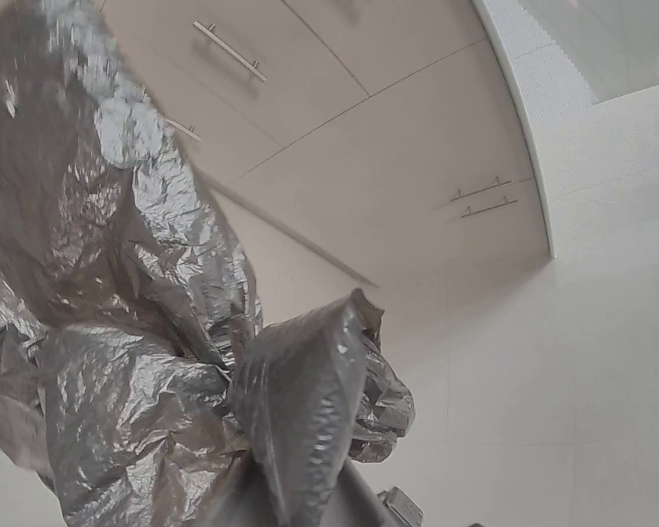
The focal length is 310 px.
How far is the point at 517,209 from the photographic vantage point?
74.8cm

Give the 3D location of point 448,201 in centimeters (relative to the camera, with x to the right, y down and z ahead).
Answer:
(30.2, -15.6, 75.8)

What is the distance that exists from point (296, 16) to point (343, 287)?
1028 mm

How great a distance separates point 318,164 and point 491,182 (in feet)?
1.333

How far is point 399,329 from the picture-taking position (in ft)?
3.848

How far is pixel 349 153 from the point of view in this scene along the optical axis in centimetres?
64.9

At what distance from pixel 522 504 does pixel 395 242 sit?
35.45 inches

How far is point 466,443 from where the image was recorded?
879mm

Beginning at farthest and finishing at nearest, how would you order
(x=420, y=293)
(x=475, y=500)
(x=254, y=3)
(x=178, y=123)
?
(x=420, y=293), (x=475, y=500), (x=178, y=123), (x=254, y=3)

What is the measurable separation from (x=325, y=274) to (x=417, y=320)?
0.392 meters

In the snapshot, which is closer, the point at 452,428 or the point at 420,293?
the point at 452,428

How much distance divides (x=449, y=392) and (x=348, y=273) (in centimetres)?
62.6

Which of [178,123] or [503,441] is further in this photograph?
[503,441]

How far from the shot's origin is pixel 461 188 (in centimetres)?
70.9

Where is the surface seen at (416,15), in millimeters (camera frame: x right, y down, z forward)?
(135, -354, 367)

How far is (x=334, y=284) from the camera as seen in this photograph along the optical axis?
1242 mm

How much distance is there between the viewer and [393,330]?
118.6 cm

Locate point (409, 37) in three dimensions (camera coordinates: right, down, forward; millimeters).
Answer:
(129, -340, 400)

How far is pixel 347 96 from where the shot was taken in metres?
0.517

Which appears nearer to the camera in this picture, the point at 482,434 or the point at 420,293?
the point at 482,434

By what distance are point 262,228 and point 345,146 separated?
0.458m

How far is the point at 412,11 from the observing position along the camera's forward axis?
0.361 metres

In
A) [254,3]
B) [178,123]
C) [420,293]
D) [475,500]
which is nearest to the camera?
[254,3]
